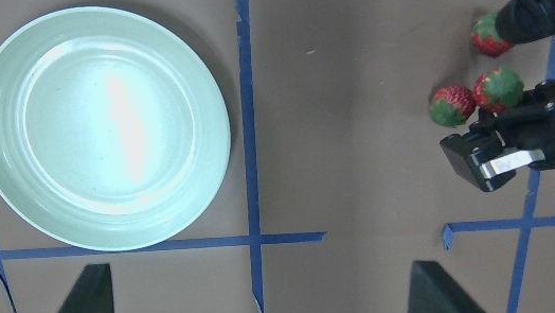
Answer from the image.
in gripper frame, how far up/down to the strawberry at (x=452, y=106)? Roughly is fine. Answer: Up: 3 centimetres.
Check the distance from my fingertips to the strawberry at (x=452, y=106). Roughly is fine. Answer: 27 centimetres.
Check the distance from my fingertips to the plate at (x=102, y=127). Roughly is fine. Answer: 27 centimetres.
